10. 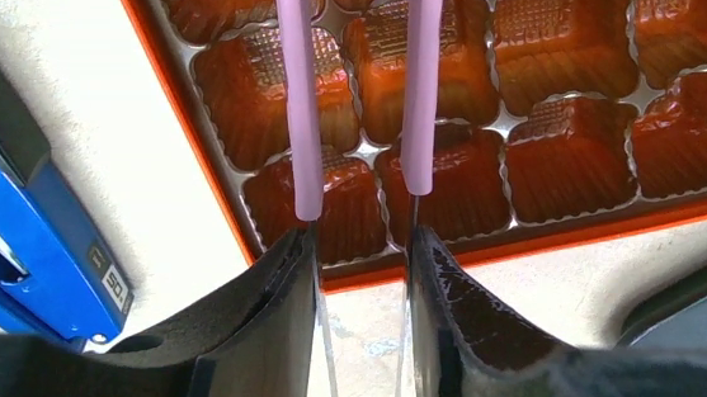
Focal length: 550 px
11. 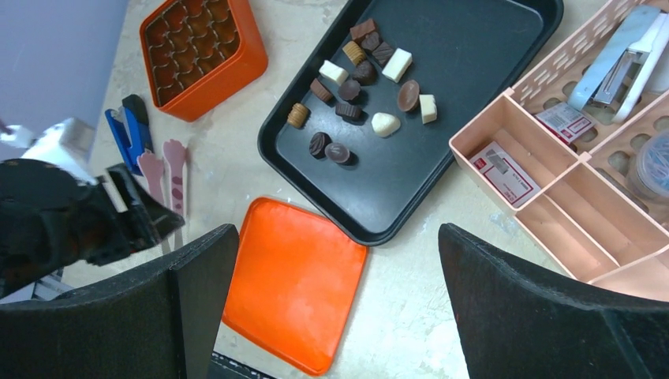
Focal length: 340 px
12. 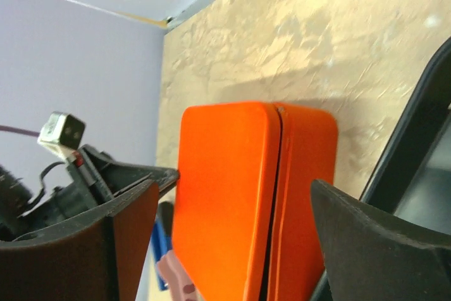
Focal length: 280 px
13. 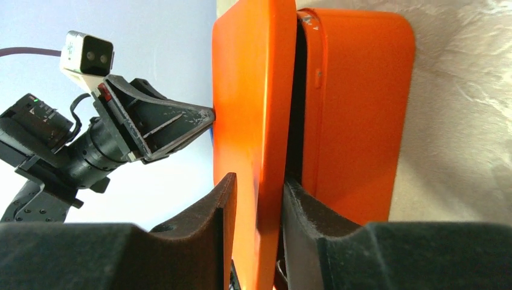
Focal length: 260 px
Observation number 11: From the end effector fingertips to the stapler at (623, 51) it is 33.9 cm.
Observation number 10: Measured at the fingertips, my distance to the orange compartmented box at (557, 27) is 11.0 cm.
